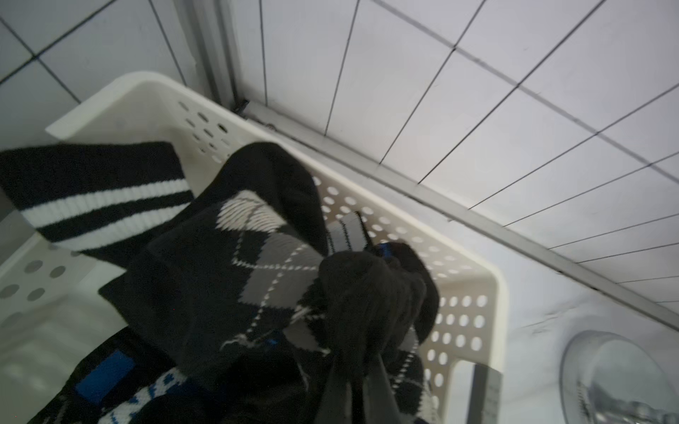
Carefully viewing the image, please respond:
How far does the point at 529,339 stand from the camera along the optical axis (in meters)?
0.267

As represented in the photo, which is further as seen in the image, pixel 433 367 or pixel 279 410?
pixel 433 367

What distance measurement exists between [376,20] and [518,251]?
31.1 cm

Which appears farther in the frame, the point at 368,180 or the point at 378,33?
the point at 368,180

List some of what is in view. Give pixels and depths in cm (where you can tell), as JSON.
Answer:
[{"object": "white basket", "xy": [492, 279], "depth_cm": 17.9}, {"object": "bunched black sock", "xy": [367, 300]}]

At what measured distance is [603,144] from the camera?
0.206 meters

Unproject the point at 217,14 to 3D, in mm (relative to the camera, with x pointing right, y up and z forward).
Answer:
(-114, 159, 203)

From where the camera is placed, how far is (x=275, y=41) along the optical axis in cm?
21.9

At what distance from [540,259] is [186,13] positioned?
473mm

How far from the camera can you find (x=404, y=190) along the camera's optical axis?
0.303 m

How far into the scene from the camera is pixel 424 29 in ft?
0.582

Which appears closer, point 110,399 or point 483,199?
point 110,399

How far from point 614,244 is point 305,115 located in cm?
41.4

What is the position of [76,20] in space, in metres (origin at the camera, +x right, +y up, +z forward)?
(-0.163, 0.107, 0.142)

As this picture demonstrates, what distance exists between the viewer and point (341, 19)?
0.188 metres

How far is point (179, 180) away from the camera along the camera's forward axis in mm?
155

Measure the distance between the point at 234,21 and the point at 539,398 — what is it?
457mm

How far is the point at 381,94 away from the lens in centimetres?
23.1
